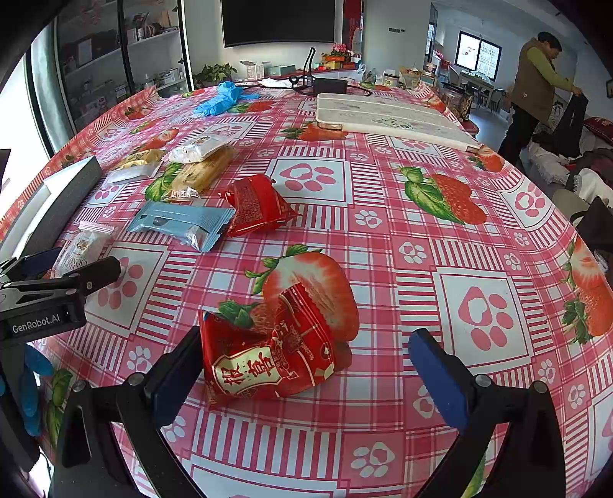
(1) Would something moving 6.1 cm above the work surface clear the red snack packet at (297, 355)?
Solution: yes
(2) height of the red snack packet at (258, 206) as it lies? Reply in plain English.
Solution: It stands 2.8 cm high.
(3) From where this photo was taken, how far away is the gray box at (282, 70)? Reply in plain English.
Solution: Around 185.2 cm.
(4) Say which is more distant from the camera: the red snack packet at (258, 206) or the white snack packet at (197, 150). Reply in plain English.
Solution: It would be the white snack packet.
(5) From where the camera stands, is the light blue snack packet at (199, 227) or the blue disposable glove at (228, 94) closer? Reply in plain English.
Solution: The light blue snack packet, it seems.
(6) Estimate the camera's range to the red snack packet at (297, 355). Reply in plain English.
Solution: Somewhere near 9.0 cm.
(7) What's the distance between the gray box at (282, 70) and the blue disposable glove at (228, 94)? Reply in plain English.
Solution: It comes to 224.0 cm.
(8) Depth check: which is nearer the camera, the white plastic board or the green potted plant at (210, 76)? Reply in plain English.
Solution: That would be the white plastic board.
